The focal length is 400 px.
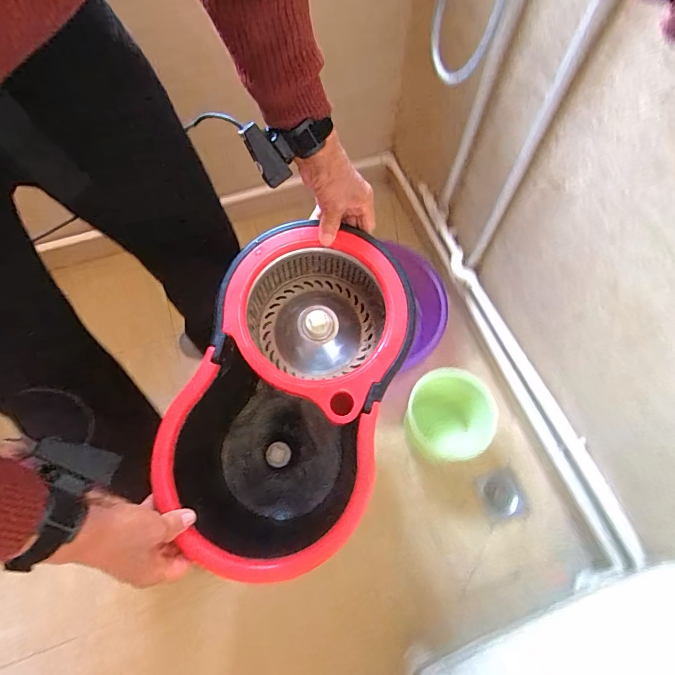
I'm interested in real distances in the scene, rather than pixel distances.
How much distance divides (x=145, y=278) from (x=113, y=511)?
33.98 inches

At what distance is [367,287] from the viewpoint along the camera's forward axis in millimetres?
633

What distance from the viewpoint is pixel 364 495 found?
18.19 inches

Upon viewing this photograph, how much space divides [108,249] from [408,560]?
1.064 m

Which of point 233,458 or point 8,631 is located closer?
point 233,458

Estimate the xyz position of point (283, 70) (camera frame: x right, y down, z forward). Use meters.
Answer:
(-0.052, -0.255, 0.386)

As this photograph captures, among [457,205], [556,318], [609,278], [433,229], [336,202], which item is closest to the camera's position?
[336,202]

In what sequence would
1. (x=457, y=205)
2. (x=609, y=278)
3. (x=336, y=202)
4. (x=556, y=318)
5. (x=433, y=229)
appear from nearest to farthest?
(x=336, y=202) → (x=609, y=278) → (x=556, y=318) → (x=457, y=205) → (x=433, y=229)

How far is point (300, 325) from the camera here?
0.585 meters

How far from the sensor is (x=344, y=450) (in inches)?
25.55

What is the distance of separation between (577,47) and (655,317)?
362mm

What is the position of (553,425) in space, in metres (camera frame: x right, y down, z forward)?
(0.434, 0.176, 0.813)

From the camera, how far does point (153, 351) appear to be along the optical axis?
1074mm

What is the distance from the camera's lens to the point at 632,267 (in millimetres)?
555

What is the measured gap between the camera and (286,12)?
35.5cm

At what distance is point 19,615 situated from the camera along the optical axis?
801 millimetres

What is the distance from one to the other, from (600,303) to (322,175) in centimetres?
47.9

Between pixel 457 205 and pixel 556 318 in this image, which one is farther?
pixel 457 205

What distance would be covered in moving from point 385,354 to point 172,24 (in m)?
0.702

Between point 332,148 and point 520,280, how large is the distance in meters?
0.518

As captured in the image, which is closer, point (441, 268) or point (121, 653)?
point (121, 653)

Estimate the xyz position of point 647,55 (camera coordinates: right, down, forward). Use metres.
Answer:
(0.335, -0.305, 0.437)

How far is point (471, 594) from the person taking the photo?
79.1 cm
